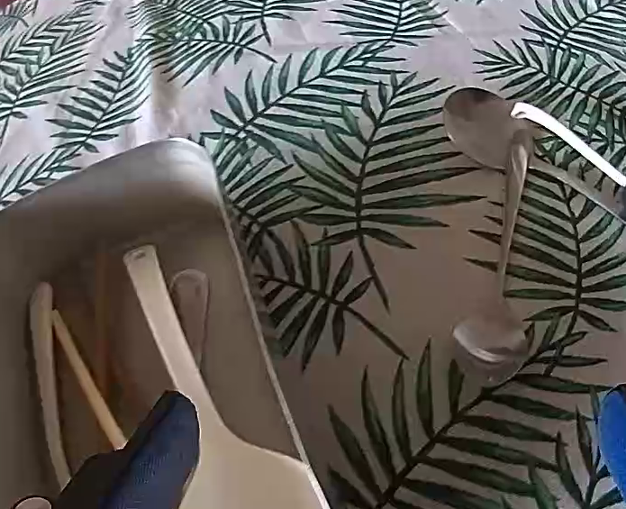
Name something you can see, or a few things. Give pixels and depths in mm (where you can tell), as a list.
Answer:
- chopstick (86, 389): 208 mm
- grey tray (214, 213)
- white rice spoon (240, 488): 175 mm
- spoon handle (594, 156): 241 mm

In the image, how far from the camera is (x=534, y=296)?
0.705 ft

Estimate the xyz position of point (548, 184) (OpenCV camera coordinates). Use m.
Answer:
(0.112, -0.034, 0.246)

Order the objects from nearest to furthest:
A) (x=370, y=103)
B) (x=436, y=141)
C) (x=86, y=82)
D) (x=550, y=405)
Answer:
(x=550, y=405)
(x=436, y=141)
(x=370, y=103)
(x=86, y=82)

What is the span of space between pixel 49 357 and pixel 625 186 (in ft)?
0.879

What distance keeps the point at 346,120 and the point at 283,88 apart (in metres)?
0.052

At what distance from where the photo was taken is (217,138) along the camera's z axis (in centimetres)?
30.1

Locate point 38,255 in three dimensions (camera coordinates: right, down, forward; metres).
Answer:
(-0.132, 0.001, 0.242)

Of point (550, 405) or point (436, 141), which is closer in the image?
point (550, 405)

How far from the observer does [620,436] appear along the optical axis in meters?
0.096

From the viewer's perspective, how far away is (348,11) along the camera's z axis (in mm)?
355

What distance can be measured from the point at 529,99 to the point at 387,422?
0.193 metres

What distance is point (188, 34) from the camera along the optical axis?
374 millimetres

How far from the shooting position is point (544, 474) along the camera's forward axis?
0.574ft

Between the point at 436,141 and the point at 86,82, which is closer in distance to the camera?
the point at 436,141

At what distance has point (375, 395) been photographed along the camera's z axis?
0.672ft

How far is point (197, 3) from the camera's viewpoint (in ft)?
1.310

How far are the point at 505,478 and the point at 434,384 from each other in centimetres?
4.5
